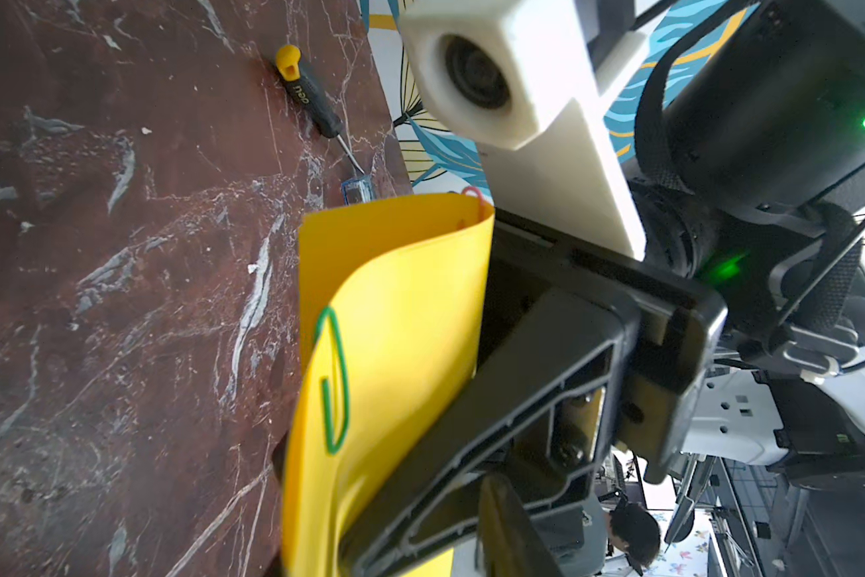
Query: How much lateral travel brings the tool tip in line with the screwdriver at [312, 96]?
Result: 0.079 meters left
Query: How much lateral travel brings the tool tip in line with the green paperclip at [335, 383]?
Result: 0.013 meters left
Query: What's the z-distance of the green paperclip at [335, 383] from the camera?
Result: 0.080 meters
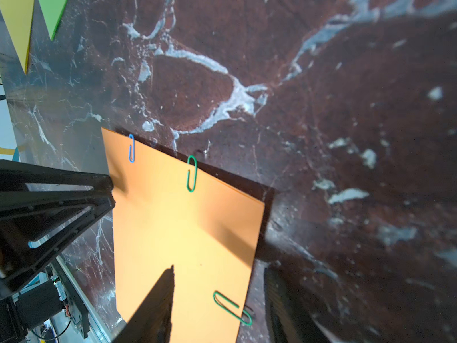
Query: How much lateral travel brings the tool tip in line with the green paperclip at [232, 307]?
Result: 0.008 meters right
Query: What's the z-distance of the green paperclip at [232, 307] from the camera?
Result: 0.117 meters
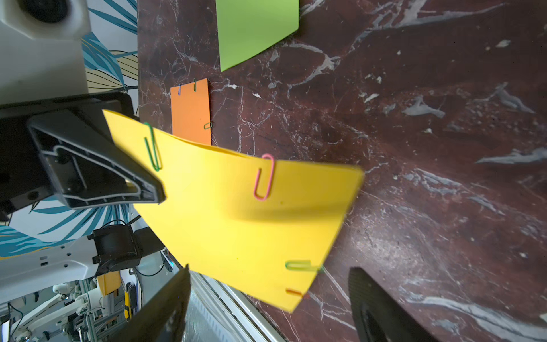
Query: How much lateral travel brings the tool tip in line with the green clip at [152, 146]?
Result: 0.067 meters left
Query: What's the z-distance of the pink clip at [264, 178] from the camera?
Result: 0.097 meters
